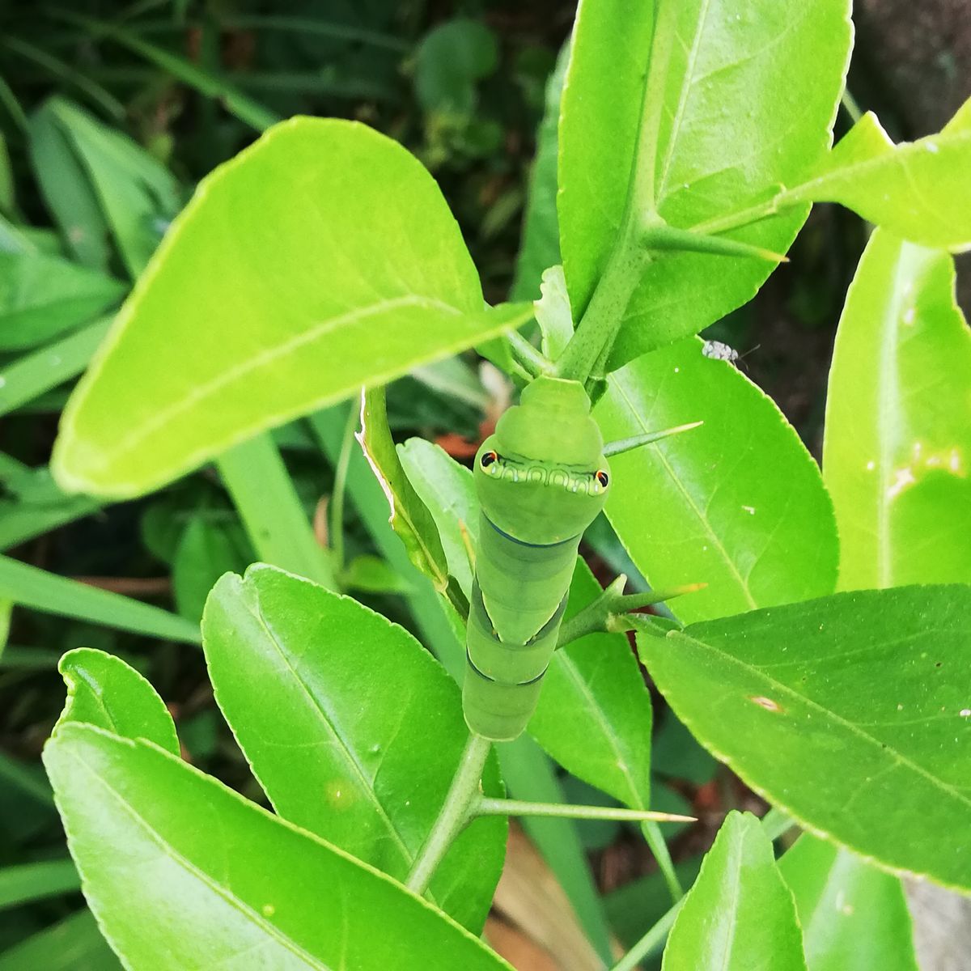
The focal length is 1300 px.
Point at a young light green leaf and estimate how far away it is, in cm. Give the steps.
Pixel: (273, 304)
Edge pixels: (53, 463), (437, 188)
Size in the image = √((437 - 53)² + (463 - 188)²) = 472 px
True size ≈ 4.2 cm
Depth = focal length × true size / size in the image = 1300 × 4.2 / 472 = 11.6 cm
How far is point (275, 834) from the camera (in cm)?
15.0
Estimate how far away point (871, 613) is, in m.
0.16
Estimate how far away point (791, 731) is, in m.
0.15
